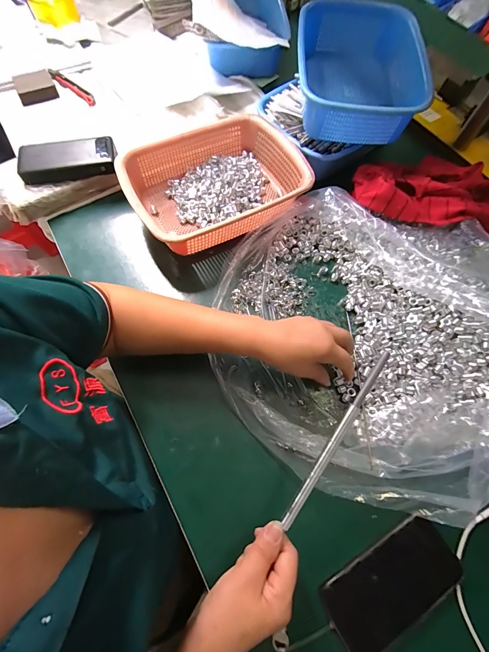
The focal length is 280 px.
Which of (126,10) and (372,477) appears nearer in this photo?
(372,477)

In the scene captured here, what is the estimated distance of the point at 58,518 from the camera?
18.2 centimetres

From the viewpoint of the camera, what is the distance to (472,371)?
0.390m

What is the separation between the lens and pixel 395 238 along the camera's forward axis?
0.476 metres

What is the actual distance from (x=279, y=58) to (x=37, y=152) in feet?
1.833

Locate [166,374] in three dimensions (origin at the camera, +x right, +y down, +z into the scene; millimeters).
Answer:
(-115, 72, 417)

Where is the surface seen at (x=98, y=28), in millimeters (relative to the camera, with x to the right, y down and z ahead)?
(-367, -748, 713)

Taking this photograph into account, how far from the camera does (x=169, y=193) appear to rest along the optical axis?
1.715ft

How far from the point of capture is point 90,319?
29.4 centimetres

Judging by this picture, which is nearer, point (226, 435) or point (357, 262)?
point (226, 435)

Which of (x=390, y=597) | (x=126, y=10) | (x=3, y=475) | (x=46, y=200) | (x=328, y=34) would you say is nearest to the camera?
(x=3, y=475)

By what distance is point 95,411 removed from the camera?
238 millimetres

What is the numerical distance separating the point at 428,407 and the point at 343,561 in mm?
222

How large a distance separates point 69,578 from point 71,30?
41.48 inches

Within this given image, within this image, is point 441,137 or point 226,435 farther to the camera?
point 441,137

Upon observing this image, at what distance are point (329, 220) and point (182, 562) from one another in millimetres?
533

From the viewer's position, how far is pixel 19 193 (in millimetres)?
459

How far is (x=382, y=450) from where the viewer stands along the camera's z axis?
36.7 cm

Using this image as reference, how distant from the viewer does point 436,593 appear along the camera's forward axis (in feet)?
1.039

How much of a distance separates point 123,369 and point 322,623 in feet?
1.244

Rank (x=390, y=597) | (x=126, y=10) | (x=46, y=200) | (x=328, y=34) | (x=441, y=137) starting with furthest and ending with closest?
(x=126, y=10) → (x=441, y=137) → (x=328, y=34) → (x=46, y=200) → (x=390, y=597)

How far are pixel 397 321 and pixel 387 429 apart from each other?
0.162m

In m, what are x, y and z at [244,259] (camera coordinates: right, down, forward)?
(0.000, -0.110, 0.474)
